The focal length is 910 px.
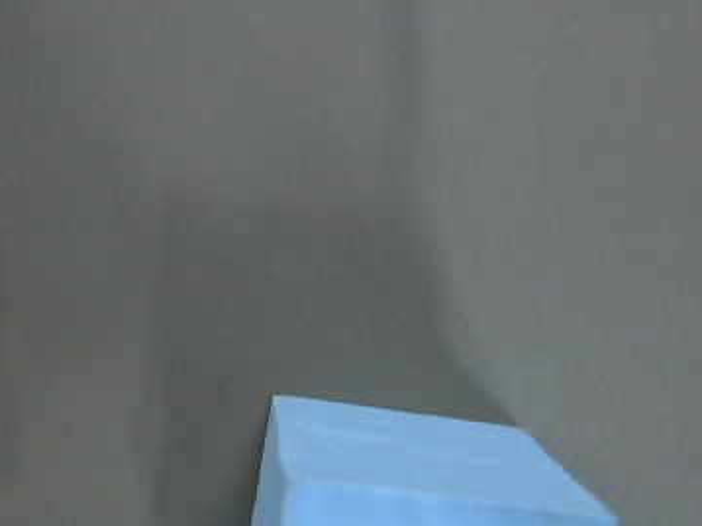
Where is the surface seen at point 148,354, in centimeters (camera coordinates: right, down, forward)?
(-4.6, 2.1, 20.8)

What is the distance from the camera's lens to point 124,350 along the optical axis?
20.7cm

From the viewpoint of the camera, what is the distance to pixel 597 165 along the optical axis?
0.214 metres

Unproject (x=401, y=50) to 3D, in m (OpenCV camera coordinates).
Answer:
(0.011, -0.049, 0.206)

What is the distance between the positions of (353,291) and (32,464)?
0.083m

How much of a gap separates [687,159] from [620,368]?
51 millimetres

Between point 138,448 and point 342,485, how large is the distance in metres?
0.074

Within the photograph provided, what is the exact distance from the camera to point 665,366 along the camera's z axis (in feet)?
0.728

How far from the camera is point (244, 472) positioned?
8.40 inches

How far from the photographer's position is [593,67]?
0.212 meters

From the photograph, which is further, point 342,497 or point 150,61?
point 150,61

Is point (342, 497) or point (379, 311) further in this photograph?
point (379, 311)

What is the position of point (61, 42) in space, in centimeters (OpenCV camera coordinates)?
(-6.4, -4.9, 19.8)

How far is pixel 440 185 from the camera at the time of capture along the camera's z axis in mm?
211

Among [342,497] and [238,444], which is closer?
[342,497]

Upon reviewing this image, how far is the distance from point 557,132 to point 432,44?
36 mm

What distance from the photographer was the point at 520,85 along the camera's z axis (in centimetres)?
21.0

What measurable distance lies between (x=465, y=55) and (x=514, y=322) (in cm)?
6.3

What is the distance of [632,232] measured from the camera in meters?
0.217

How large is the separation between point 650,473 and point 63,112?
16.1 cm

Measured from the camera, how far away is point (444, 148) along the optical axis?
210mm
